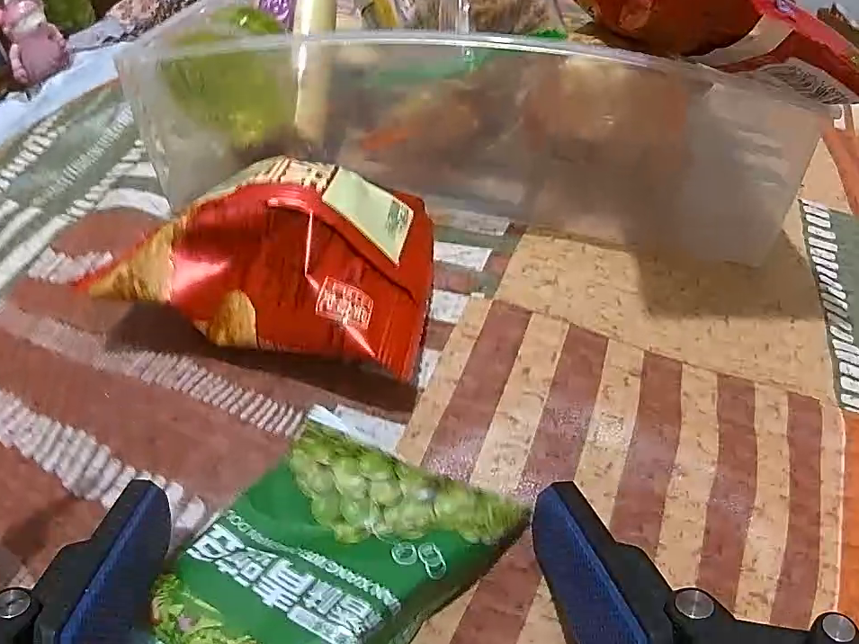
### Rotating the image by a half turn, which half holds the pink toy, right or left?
right

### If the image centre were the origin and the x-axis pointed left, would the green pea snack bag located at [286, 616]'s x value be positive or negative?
positive

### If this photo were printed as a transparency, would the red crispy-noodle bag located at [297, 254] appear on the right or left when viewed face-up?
left

